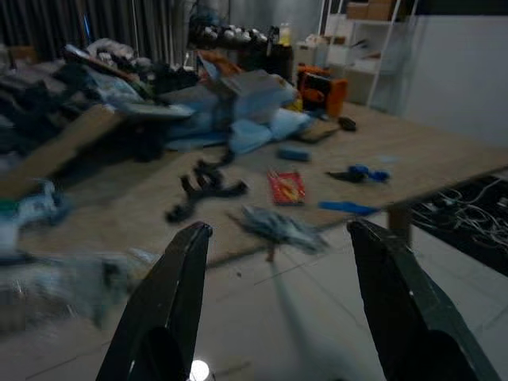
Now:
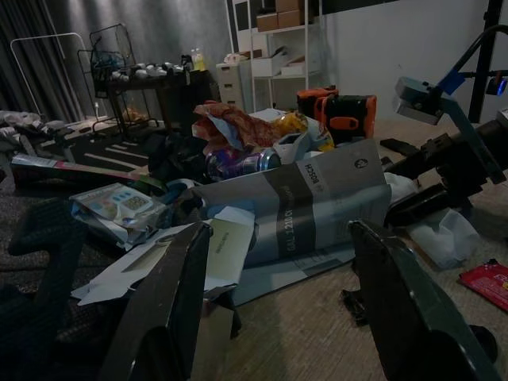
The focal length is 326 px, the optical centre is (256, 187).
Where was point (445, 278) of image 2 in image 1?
[266, 173]
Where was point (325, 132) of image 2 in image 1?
[298, 99]
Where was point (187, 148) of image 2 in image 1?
[189, 78]
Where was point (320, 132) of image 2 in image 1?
[293, 97]
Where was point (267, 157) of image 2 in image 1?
hidden
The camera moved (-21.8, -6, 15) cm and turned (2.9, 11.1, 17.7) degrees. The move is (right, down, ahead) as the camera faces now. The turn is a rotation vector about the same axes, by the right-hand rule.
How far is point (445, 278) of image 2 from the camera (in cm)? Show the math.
Match in image 1: (266, 173)
Lens distortion: small
Without the rotation = (266, 173) rotated by (-2.9, -11.1, -17.7) degrees = (201, 197)
Parallax in x = 201 - 445 = -244 px
Pixels from centre = 201 - 256 = -55 px
Depth = (focal length * move right - pixels from centre * move ahead) / parallax = (326 * (-21.8) - (-55) * 15) / (-244) = (-7106.8 - (-825)) / (-244) = -6281.8 / (-244) = 25.7 cm
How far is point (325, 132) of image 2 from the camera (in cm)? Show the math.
Match in image 1: (298, 99)
Lens distortion: small
Without the rotation = (298, 99) rotated by (-2.9, -11.1, -17.7) degrees = (210, 117)
Parallax in x = 210 - 325 = -115 px
Pixels from centre = 210 - 256 = -46 px
Depth = (focal length * move right - pixels from centre * move ahead) / parallax = (326 * (-21.8) - (-46) * 15) / (-115) = (-7106.8 - (-690)) / (-115) = -6416.8 / (-115) = 55.8 cm
